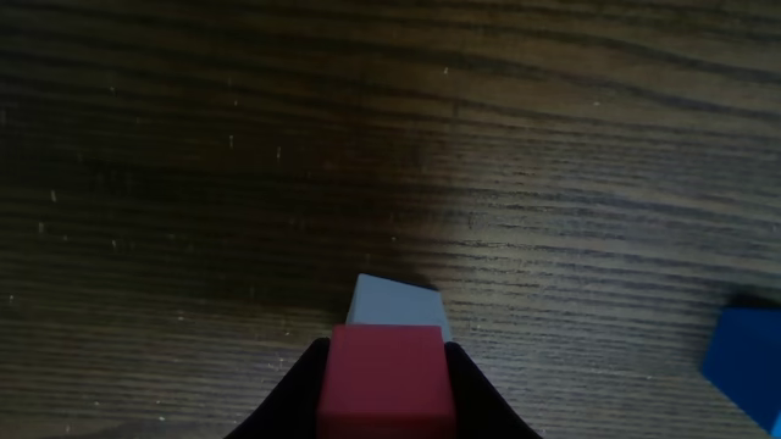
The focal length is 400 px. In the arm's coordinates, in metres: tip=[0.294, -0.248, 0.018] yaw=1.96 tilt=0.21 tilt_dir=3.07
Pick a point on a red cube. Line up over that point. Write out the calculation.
Red cube: pixel (386, 395)
Going straight down, the gripper lands at: (379, 309)
Gap right in the image ≈ 0.000 m
Gap up in the image ≈ 0.010 m (measured in the arm's xy plane; from this camera angle, the point appears below the landing spot)
Image right, in the arm's axes = (cos(yaw), sin(yaw)) = (cos(1.96), sin(1.96)) = (-0.379, 0.925)
Image up, in the arm's axes = (-sin(yaw), cos(yaw)) = (-0.925, -0.379)
Move = gap right * image right + gap up * image up = 0.000 * (-0.379, 0.925) + 0.010 * (-0.925, -0.379) = (-0.009, -0.004) m
Target = tip + move = (0.294, -0.248) + (-0.009, -0.004) = (0.285, -0.252) m
Distance to move = sqrt((-0.009)^2 + (-0.004)^2) = 0.010 m
Lined up before moving (within 0.02 m)? 0.010 < 0.02, so yes
